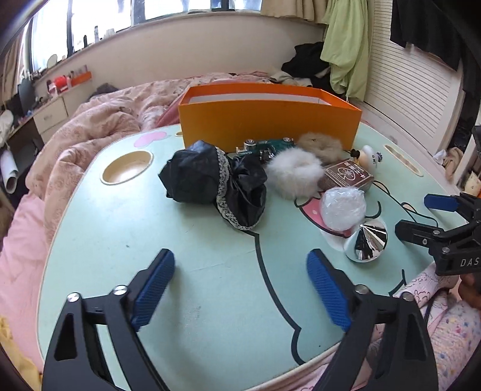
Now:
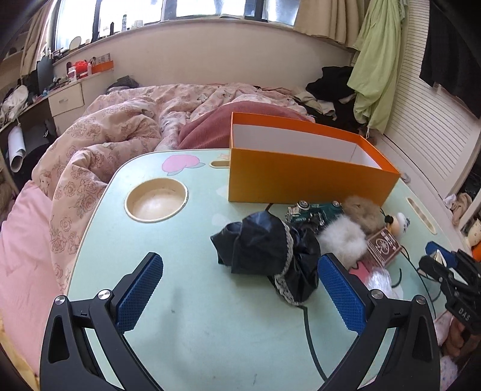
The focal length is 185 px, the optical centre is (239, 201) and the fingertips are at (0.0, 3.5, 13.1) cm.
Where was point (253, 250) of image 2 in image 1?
[187, 172]
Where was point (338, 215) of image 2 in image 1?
[288, 147]
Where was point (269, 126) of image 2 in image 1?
[226, 93]
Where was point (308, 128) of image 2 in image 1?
[265, 89]
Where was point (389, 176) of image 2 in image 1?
[349, 114]
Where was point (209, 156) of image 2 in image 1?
[175, 129]
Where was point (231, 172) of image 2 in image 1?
[182, 126]
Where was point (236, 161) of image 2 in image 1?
[185, 116]
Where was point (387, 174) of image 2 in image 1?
[346, 112]
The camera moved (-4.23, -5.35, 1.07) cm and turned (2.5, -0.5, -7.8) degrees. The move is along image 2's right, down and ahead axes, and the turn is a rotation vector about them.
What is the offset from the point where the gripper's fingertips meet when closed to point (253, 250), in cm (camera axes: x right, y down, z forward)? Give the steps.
Match in image 1: (187, 172)
Lens distortion: small
Corrected for the turn = (187, 172) rotated by (-2.5, 0.5, 7.8) degrees = (193, 174)
Disparity in y = 174 − 250 = -76 px
Pixels from centre = 174 − 201 = -27 px
Depth = (focal length × move down − pixels from centre × move ahead) ÷ disparity = (185 × (-5.35) − (-27) × 1.07) ÷ (-76) = (-989.75 − (-28.89)) ÷ (-76) = -960.86 ÷ (-76) = 12.6 cm
Right of the camera = (x − centre x) × depth ÷ focal length = (253 − 239) × 12.6 ÷ 185 = 1.0 cm
Down from the camera = (y − centre y) × depth ÷ focal length = (250 − 201) × 12.6 ÷ 185 = 3.3 cm
From the fingertips = (right, down, depth) − fingertips = (1.0, 3.3, 12.6) − (0.0, 3.5, 13.1) = (1.0, -0.2, -0.5) cm
Between the fingers? yes
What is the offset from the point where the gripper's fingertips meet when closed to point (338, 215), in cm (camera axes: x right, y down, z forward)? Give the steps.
Match in image 1: (288, 147)
Lens distortion: too large to triangulate
Depth ≈ 17.1 cm
Right of the camera ≈ 10.1 cm
Down from the camera ≈ 1.4 cm
From the fingertips = (right, down, depth) − fingertips = (10.1, 1.4, 17.1) − (0.0, 3.5, 13.1) = (10.1, -2.1, 4.0) cm
Between the fingers? no
